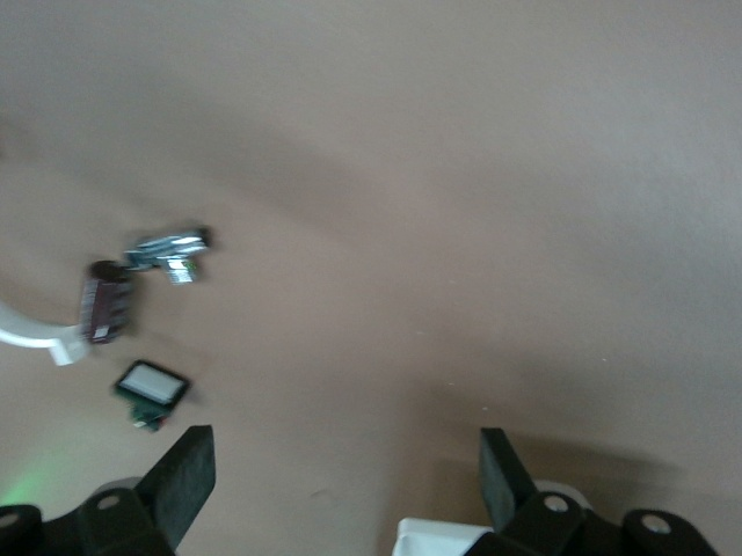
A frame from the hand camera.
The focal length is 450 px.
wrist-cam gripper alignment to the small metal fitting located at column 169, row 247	5 inches left and 3 inches up
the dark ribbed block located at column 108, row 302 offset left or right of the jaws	7 inches left
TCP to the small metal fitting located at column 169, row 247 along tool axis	6 inches
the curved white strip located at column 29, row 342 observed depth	14 inches
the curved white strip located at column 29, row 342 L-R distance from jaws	11 inches left
